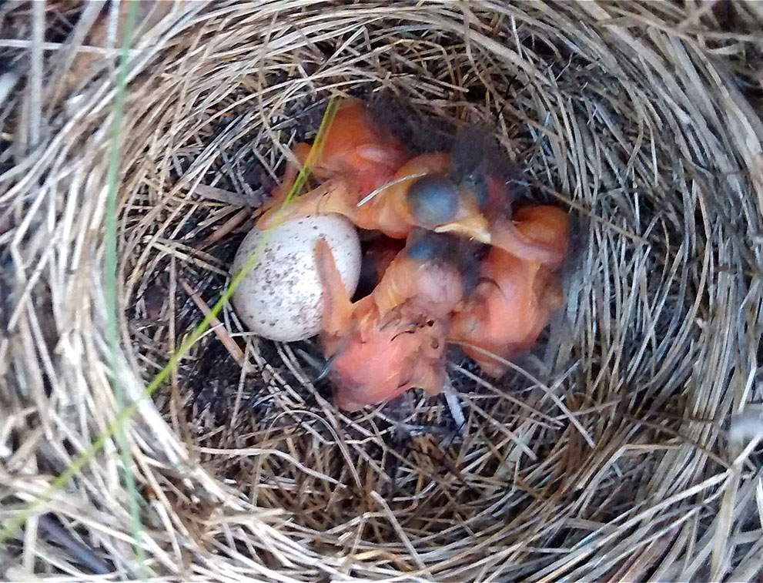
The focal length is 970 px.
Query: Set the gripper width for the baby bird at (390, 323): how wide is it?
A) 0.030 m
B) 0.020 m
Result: B)
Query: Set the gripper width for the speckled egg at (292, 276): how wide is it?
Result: 0.013 m
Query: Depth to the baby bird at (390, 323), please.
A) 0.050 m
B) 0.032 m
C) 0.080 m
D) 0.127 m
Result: D)
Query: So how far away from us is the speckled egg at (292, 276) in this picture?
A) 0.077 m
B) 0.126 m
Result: B)
